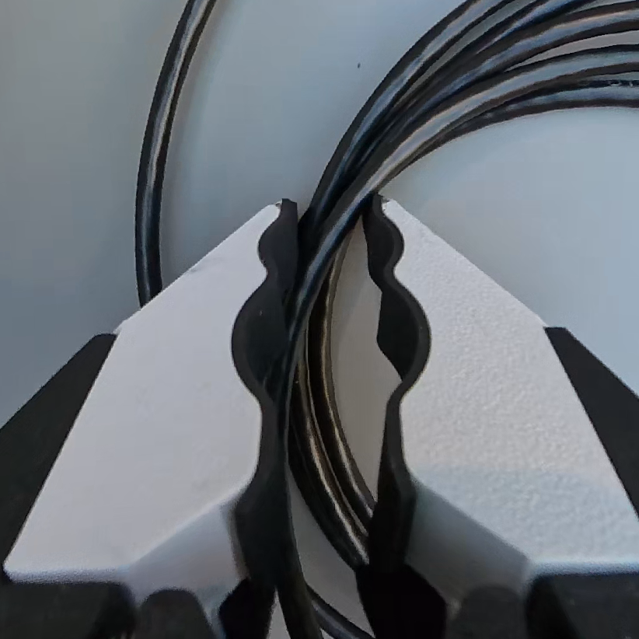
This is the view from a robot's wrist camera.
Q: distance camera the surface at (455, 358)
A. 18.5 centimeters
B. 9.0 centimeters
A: B. 9.0 centimeters
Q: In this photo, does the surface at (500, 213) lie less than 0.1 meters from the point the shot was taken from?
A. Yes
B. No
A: B. No
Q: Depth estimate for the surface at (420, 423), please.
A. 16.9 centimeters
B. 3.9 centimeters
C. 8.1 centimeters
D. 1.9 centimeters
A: C. 8.1 centimeters
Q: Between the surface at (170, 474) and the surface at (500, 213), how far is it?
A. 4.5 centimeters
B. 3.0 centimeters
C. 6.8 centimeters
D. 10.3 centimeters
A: D. 10.3 centimeters
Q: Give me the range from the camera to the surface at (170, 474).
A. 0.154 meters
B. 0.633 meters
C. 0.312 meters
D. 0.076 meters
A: D. 0.076 meters
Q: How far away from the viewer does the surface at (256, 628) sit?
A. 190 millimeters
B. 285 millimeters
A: A. 190 millimeters
